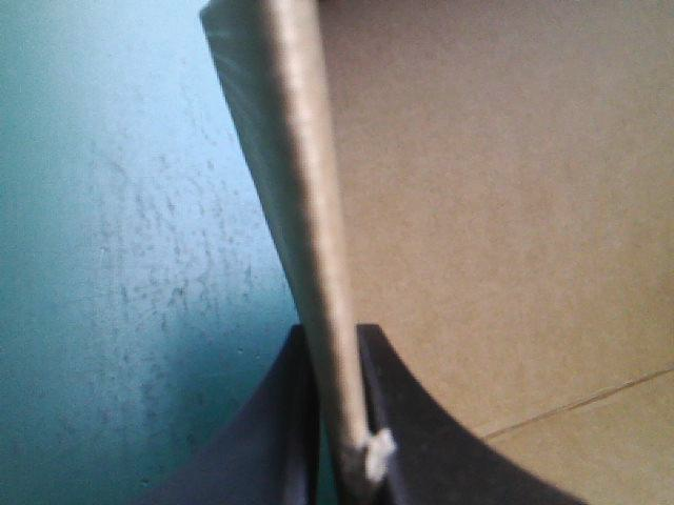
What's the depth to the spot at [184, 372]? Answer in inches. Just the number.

11.2

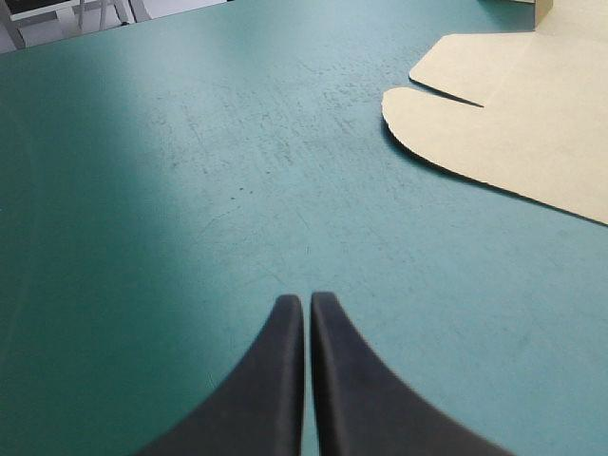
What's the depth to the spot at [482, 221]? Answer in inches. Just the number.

14.2

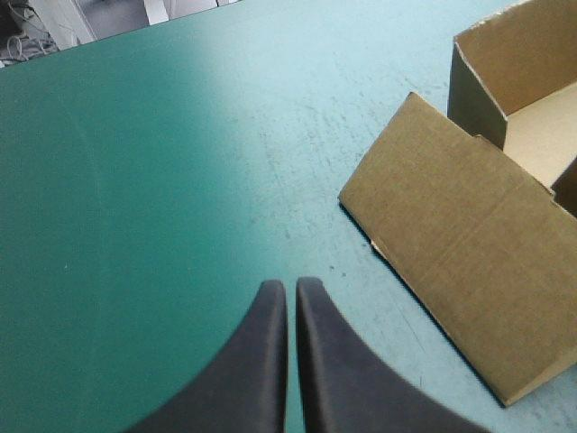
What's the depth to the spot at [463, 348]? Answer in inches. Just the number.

10.6

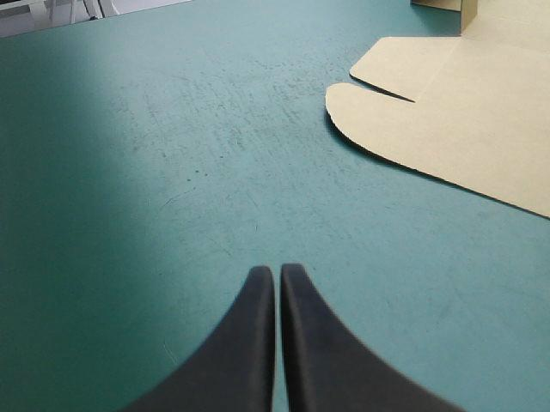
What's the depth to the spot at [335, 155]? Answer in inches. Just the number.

16.5

